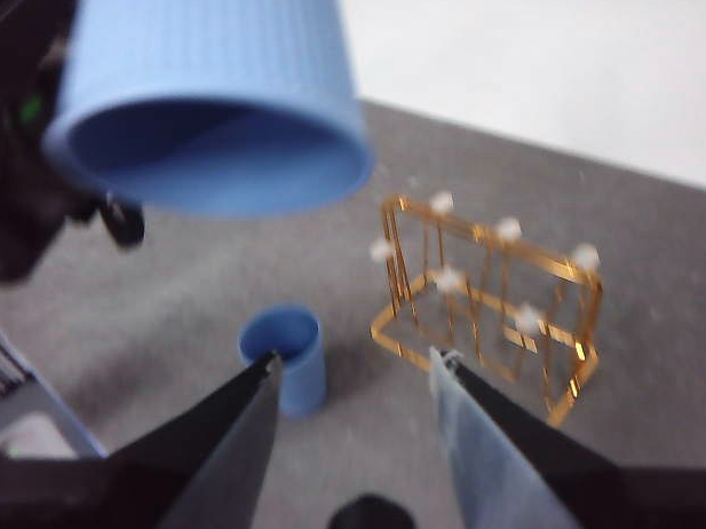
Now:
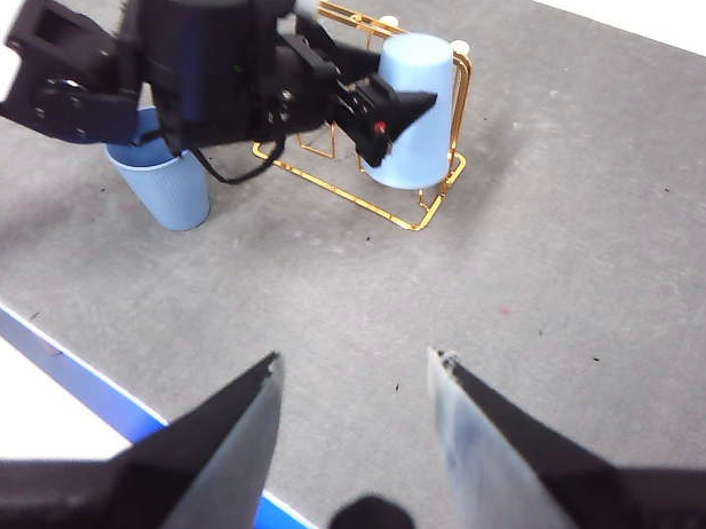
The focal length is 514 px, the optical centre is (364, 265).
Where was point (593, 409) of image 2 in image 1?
out of view
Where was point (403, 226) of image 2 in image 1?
hidden
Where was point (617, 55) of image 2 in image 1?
out of view
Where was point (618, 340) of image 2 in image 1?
out of view
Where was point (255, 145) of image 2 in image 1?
[375, 327]
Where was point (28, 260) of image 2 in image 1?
hidden
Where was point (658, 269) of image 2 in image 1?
out of view
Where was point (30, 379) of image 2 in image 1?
out of view
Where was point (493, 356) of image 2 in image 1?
out of view
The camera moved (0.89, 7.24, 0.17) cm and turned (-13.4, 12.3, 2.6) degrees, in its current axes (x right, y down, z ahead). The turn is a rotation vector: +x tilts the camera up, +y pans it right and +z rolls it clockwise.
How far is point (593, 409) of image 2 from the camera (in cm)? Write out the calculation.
In image 1: out of view, so can't triangulate
Depth by eye ≈ 44.7 cm
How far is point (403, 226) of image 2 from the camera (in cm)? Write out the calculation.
In image 1: hidden, so can't triangulate
Depth by eye ≈ 54.9 cm
